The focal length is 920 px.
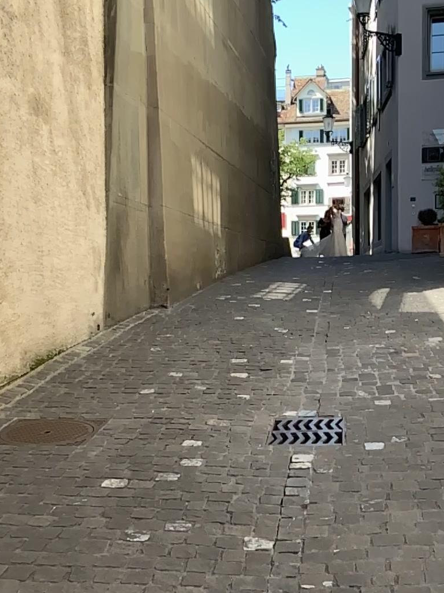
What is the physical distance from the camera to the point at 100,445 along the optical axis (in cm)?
440

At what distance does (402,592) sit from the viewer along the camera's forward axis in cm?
276

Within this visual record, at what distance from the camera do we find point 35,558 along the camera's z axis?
3.10 metres

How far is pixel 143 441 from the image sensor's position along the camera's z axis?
4456 mm

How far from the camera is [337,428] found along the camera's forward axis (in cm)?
457

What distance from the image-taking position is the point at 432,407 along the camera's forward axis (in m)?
4.84
